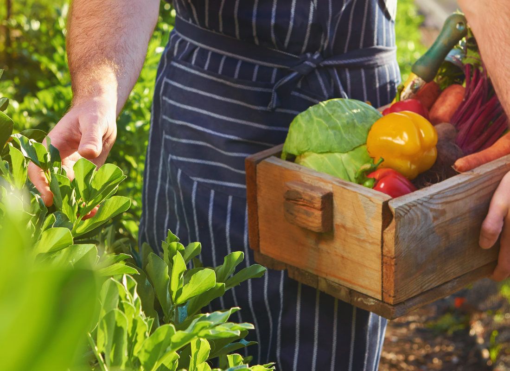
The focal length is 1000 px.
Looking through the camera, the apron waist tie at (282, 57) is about 150 cm away.
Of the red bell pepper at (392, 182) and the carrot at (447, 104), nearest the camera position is the red bell pepper.
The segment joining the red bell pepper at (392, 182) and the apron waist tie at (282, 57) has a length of 31 cm.
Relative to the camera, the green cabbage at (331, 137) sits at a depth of 137 cm.
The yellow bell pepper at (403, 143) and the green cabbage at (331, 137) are 10 cm apart.
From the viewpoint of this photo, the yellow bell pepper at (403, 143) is 133 cm away.
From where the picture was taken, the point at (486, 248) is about 135 cm away.
